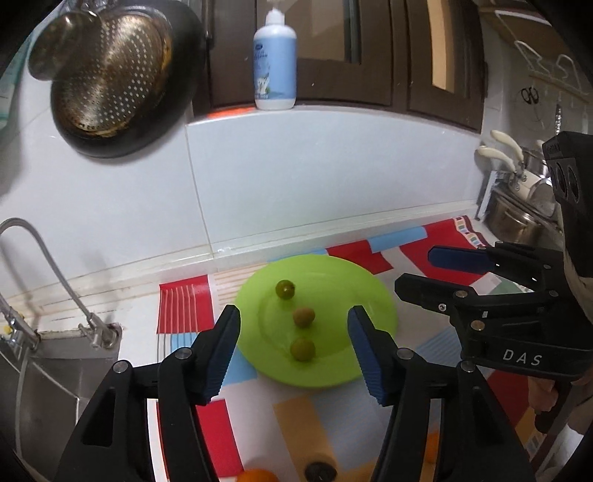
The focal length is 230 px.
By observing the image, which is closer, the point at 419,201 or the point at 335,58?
the point at 335,58

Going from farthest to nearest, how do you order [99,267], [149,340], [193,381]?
1. [99,267]
2. [149,340]
3. [193,381]

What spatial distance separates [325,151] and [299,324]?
24.5cm

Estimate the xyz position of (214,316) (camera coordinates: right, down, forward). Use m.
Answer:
(-0.114, 0.092, 0.301)

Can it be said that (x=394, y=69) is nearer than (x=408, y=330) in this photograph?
No

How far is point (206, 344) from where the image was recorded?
83 millimetres

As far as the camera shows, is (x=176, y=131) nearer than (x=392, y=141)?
Yes

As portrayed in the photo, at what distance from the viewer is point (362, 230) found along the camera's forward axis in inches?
15.87

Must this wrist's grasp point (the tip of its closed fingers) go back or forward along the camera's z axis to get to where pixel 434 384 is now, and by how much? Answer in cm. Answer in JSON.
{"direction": "back", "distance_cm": 7.4}

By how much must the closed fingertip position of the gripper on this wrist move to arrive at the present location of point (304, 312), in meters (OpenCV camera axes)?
(0.013, 0.041, 0.147)

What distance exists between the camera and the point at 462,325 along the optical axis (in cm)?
7.6

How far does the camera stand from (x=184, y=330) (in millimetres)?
274

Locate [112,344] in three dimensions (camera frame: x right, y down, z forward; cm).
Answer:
(-28.9, 14.8, 25.5)

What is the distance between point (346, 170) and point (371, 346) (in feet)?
1.025

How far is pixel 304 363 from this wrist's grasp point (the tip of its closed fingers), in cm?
14.0

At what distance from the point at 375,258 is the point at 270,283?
7.64 inches

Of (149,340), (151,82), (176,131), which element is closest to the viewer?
(151,82)

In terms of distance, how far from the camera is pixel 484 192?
503mm

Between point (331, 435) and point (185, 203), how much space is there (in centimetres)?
33.9

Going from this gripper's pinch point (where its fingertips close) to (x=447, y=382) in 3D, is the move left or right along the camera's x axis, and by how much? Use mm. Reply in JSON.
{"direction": "right", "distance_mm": 54}

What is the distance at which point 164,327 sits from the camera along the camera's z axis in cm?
26.8

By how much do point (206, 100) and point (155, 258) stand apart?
0.854 ft

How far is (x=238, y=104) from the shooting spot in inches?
11.24

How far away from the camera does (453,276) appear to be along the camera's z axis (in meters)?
0.348

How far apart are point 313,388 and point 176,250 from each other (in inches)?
10.98

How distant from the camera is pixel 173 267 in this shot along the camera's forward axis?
0.327 metres

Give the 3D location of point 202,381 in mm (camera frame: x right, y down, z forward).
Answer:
(-32, 45, 65)
